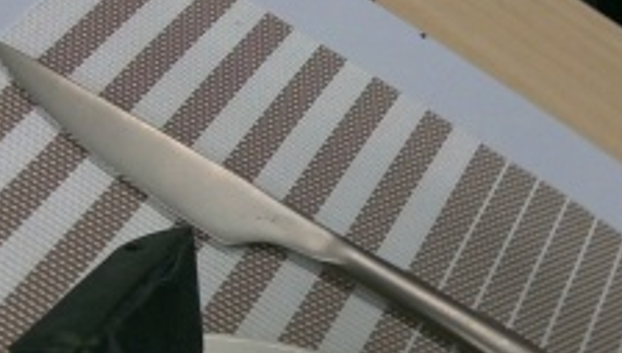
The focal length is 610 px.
- the striped placemat near 437,154 camera depth: 8.2 inches
- foreground pick, the spot at 462,107 vs the knife near 242,226: the knife near 242,226
- the spot at 220,232 depth from viewpoint: 7.3 inches
- front-most of the spot at 179,329, the spot at 115,170: the spot at 179,329
- less depth (the spot at 98,293 vs the spot at 112,193): the spot at 98,293
